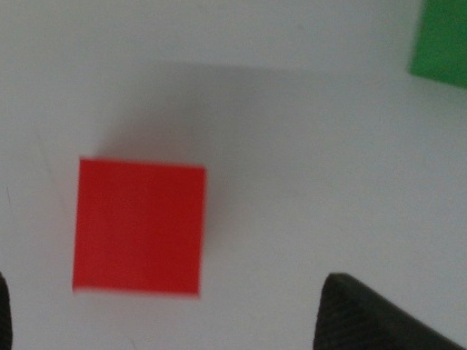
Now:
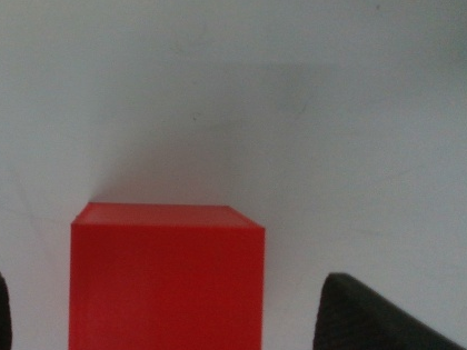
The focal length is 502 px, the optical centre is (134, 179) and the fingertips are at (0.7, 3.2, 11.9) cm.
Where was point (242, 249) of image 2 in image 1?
[190, 185]
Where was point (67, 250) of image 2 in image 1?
[73, 193]
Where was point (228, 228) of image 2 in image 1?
[181, 167]
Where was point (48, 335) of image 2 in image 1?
[58, 257]
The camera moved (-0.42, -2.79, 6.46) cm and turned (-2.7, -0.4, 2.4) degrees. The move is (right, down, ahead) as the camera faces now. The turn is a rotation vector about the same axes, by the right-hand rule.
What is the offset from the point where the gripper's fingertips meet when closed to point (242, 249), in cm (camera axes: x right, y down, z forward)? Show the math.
Same point in image 1: (190, 185)
Lens distortion: small
Corrected for the turn = (190, 185) rotated by (2.7, 0.4, -2.4) degrees = (193, 159)
Disparity in y = 159 − 249 = -90 px
Pixels from centre = 159 − 179 = -20 px
Depth = (focal length × move down − pixels from centre × move ahead) ÷ disparity = (502 × (-2.79) − (-20) × 6.46) ÷ (-90) = (-1400.58 − (-129.2)) ÷ (-90) = -1271.38 ÷ (-90) = 14.1 cm
Right of the camera = (x − centre x) × depth ÷ focal length = (242 − 134) × 14.1 ÷ 502 = 3.0 cm
Down from the camera = (y − centre y) × depth ÷ focal length = (249 − 179) × 14.1 ÷ 502 = 2.0 cm
From the fingertips = (right, down, depth) − fingertips = (3.0, 2.0, 14.1) − (0.7, 3.2, 11.9) = (2.3, -1.2, 2.2) cm
Between the fingers? no
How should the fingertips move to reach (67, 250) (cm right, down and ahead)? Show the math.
Same point in image 1: (73, 193)
Lens distortion: small
Corrected for the turn = (73, 193) rotated by (2.7, 0.4, -2.4) degrees = (77, 172)
Disparity in y = 172 − 250 = -78 px
Pixels from centre = 172 − 179 = -7 px
Depth = (focal length × move down − pixels from centre × move ahead) ÷ disparity = (502 × (-2.79) − (-7) × 6.46) ÷ (-78) = (-1400.58 − (-45.22)) ÷ (-78) = -1355.36 ÷ (-78) = 17.4 cm
Right of the camera = (x − centre x) × depth ÷ focal length = (67 − 134) × 17.4 ÷ 502 = -2.3 cm
Down from the camera = (y − centre y) × depth ÷ focal length = (250 − 179) × 17.4 ÷ 502 = 2.5 cm
From the fingertips = (right, down, depth) − fingertips = (-2.3, 2.5, 17.4) − (0.7, 3.2, 11.9) = (-3.0, -0.7, 5.5) cm
Between the fingers? no
